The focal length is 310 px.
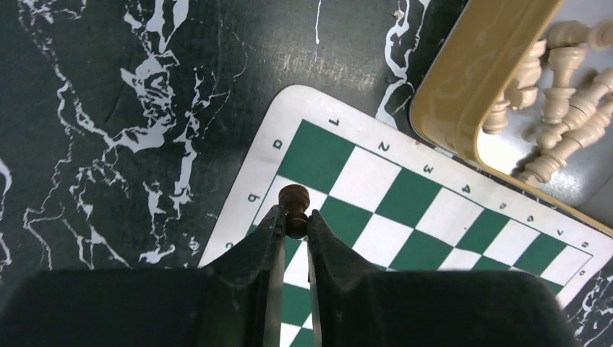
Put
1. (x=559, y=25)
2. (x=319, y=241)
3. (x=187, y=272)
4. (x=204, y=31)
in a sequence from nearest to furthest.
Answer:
(x=187, y=272) < (x=319, y=241) < (x=204, y=31) < (x=559, y=25)

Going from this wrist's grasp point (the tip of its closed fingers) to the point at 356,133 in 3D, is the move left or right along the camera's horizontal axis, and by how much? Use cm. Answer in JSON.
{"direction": "right", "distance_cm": 3.5}

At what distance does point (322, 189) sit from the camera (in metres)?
0.198

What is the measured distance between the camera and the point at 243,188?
189 millimetres

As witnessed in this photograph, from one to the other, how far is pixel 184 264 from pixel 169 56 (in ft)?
0.422

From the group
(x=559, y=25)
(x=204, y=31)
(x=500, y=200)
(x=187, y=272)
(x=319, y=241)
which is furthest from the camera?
(x=500, y=200)

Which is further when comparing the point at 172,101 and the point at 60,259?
the point at 60,259

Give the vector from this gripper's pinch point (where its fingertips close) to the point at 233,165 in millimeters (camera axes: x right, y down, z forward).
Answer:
(-37, -24, 33)

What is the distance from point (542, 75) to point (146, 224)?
259 mm

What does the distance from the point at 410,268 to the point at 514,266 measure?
9.9 cm

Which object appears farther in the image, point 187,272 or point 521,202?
point 521,202

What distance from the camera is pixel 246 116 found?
0.567ft

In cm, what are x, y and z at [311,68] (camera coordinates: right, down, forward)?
(0.6, -5.8, 16.9)

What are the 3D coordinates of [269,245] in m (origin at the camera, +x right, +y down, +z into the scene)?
(-0.010, 0.021, 0.095)

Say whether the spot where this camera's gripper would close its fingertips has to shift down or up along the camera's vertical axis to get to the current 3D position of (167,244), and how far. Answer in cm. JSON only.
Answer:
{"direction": "down", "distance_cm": 2.5}

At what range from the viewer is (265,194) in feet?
0.633

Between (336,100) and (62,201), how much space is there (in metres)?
0.164

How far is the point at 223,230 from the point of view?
198 mm

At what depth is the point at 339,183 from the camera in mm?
198

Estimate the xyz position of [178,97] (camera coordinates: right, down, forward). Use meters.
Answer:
(-0.064, -0.041, 0.162)

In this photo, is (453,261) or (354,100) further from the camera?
(453,261)

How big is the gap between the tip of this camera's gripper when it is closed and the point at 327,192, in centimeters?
5.5

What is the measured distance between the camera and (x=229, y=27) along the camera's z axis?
15.3cm

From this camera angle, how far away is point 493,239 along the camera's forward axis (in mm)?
244

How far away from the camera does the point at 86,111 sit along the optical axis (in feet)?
0.516

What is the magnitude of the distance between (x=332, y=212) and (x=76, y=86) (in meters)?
0.158

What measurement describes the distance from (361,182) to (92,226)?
0.541 ft
